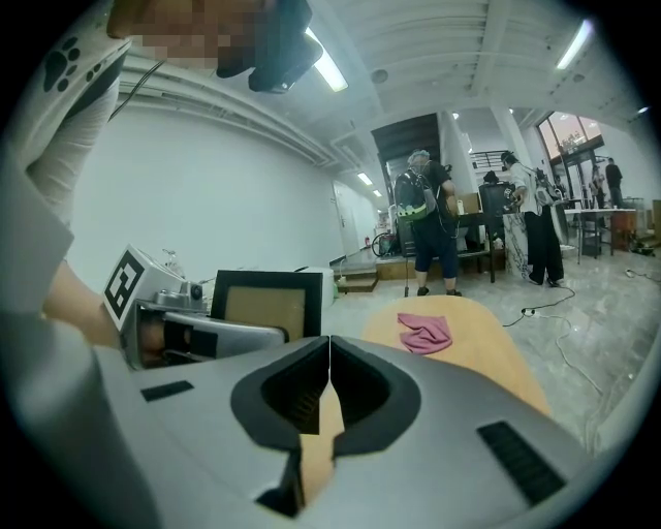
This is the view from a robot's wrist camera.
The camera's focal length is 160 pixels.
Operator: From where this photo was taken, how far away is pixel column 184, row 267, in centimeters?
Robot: Pixel column 184, row 267 sits about 104.6 cm away.
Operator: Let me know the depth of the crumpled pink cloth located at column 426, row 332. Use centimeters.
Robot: That's 41.2 cm.
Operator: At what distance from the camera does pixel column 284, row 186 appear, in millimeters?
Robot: 2199 mm.
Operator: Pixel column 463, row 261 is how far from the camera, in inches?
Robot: Depth: 72.9 in.
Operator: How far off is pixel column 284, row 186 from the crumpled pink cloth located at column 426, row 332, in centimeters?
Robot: That's roughly 246.3 cm.
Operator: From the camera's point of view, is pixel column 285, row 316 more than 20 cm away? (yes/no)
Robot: No
